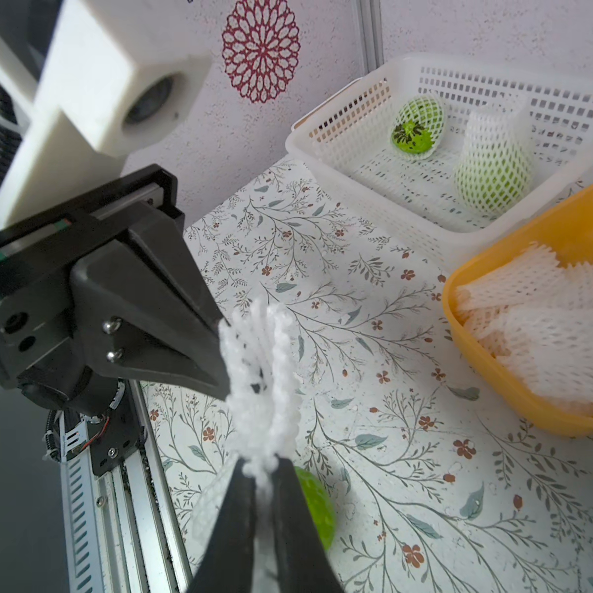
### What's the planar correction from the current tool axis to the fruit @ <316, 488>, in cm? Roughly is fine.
The in-plane displacement from the gripper axis to the fruit @ <316, 488> amounts to 4 cm right and 18 cm down.

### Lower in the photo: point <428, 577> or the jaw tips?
Point <428, 577> is lower in the photo.

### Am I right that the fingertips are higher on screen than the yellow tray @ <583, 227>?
No.

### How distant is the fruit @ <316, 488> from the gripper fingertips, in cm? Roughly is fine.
The fingertips are 23 cm from the fruit @ <316, 488>.

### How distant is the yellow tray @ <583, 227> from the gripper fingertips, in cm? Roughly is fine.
The fingertips are 45 cm from the yellow tray @ <583, 227>.

